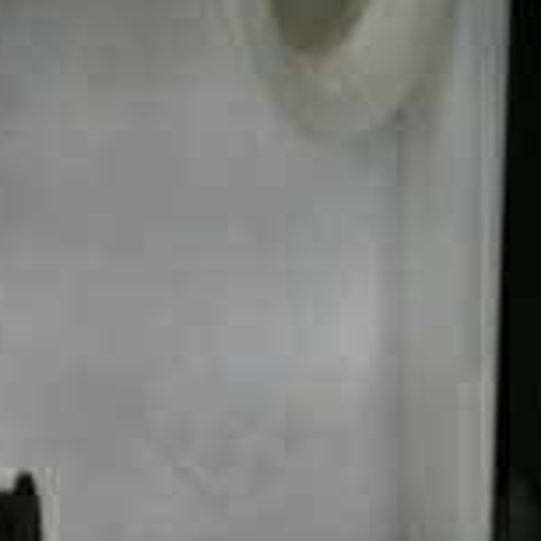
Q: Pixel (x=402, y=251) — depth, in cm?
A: 13.0
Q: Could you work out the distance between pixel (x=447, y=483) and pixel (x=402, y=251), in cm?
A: 3.9
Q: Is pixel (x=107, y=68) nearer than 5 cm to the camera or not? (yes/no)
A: No
